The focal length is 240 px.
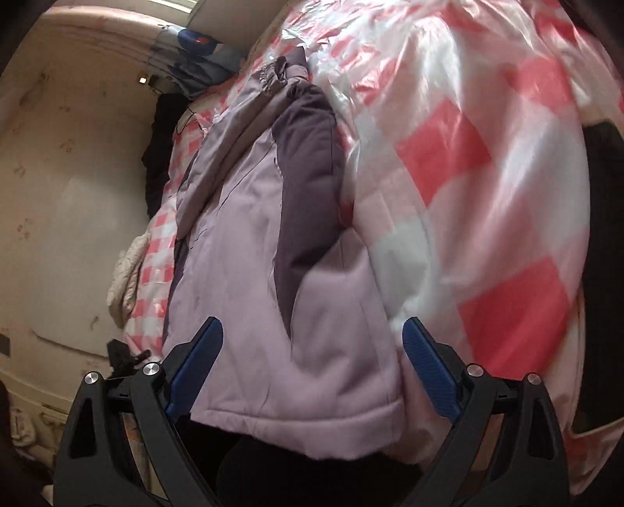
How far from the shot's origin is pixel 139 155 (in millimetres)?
1038

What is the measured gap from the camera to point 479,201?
0.338 ft

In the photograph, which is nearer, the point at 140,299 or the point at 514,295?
the point at 514,295

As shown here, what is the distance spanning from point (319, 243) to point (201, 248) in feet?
1.129

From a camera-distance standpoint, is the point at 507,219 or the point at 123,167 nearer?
the point at 507,219

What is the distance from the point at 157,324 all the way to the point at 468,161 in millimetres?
706

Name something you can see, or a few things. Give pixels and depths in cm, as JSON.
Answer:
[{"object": "checked bedspread", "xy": [487, 163], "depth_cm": 10.1}]

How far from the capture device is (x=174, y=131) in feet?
2.967

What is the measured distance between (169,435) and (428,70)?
0.884ft

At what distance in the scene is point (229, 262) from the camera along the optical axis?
0.322 meters

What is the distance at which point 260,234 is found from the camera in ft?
0.934

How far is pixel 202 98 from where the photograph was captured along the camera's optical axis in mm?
888

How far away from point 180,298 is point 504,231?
0.554 m

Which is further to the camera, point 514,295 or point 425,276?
point 425,276

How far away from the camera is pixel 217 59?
0.757 m

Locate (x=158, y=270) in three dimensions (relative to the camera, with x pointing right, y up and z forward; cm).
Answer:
(-46.7, -5.0, 62.5)

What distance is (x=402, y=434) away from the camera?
0.327 ft

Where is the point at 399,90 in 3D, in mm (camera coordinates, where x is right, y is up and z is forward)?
(78, 144, 166)
